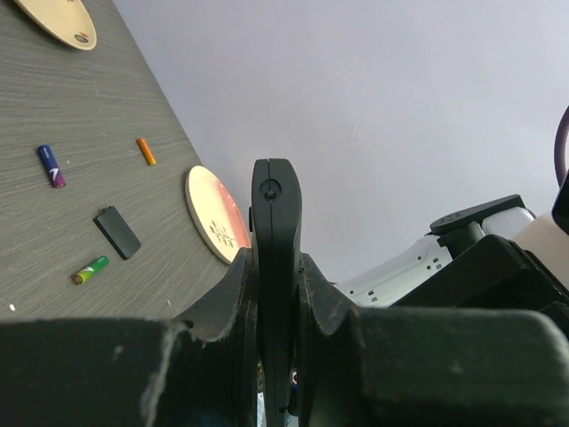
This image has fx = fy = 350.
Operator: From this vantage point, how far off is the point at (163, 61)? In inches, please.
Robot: 28.8in
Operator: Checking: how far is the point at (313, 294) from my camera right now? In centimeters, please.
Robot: 9.3cm
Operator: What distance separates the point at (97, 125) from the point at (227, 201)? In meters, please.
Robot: 0.331m
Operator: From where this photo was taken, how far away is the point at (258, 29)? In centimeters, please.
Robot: 70.6cm
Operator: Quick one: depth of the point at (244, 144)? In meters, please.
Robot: 0.764m
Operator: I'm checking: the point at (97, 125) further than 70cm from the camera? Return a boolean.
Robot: false
